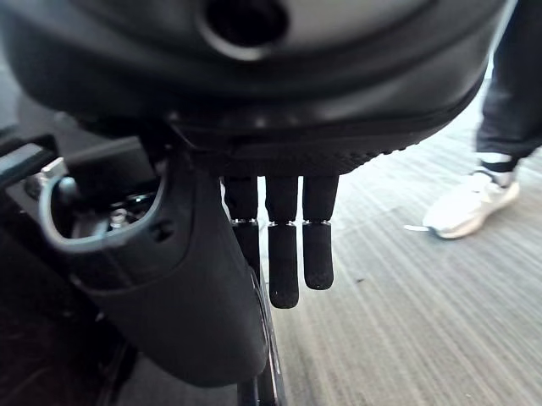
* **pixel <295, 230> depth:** 5.6 inches
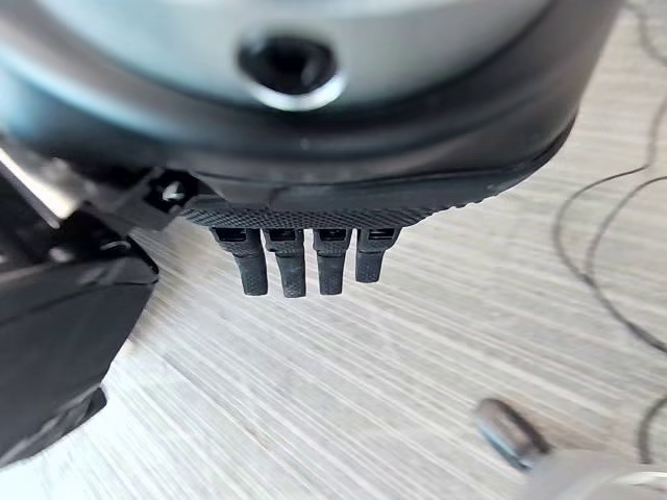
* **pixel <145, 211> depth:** 1.9 inches
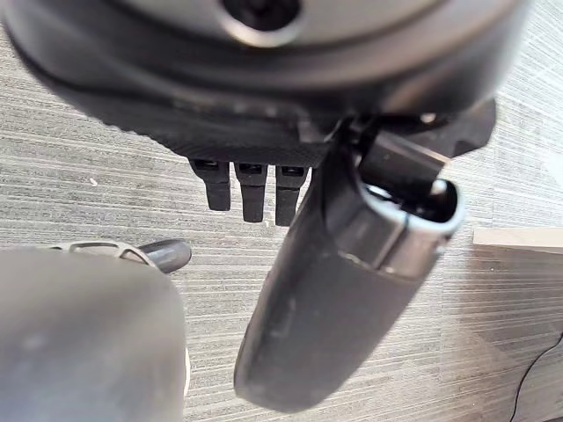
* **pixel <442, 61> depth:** 2.4 inches
